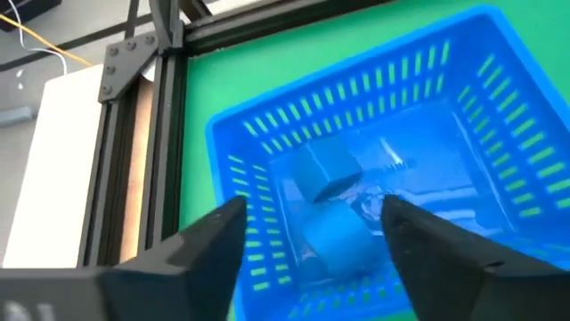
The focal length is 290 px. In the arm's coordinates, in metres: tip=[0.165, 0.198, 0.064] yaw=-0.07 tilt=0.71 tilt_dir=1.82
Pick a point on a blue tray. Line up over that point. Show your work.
Blue tray: at (427, 80)
Spot straight below the gripper: (333, 228)
Error right in the picture ≈ 0.060 m
Error up in the picture ≈ 0.084 m
Picture right, in the arm's axes = (cos(yaw), sin(yaw)) = (cos(-0.07), sin(-0.07)) = (0.998, -0.070)
Picture up, in the arm's axes = (-sin(yaw), cos(yaw)) = (0.070, 0.998)
Move = error right × picture right + error up × picture up = 0.060 × (0.998, -0.070) + 0.084 × (0.070, 0.998) = (0.066, 0.080) m
Target = tip + move = (0.165, 0.198) + (0.066, 0.080) = (0.231, 0.278) m
Distance to move = √(0.066² + 0.080²) = 0.104 m
Lined up before the move (within 0.02 m)? 0.104 ≥ 0.02, so no
